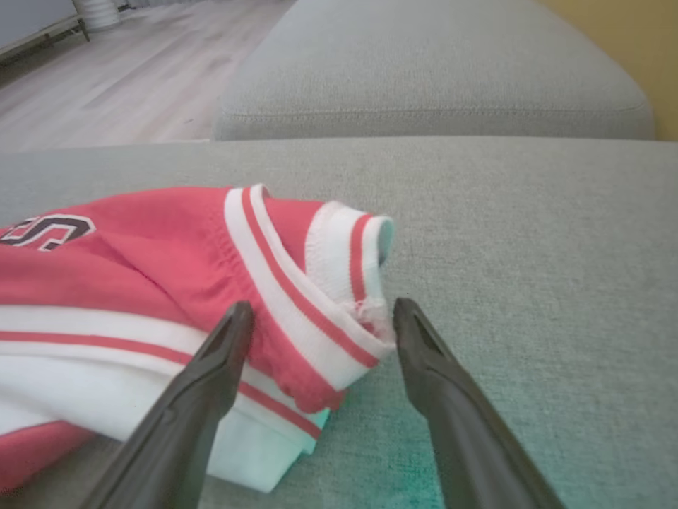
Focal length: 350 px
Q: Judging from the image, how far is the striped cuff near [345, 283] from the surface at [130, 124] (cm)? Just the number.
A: 147.8
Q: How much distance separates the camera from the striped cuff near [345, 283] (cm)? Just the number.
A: 10.0
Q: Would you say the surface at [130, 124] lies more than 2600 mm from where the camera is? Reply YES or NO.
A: NO
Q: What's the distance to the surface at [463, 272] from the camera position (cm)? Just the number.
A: 15.7
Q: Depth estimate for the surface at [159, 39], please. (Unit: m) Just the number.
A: 2.155
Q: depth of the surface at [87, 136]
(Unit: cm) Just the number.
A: 121.2
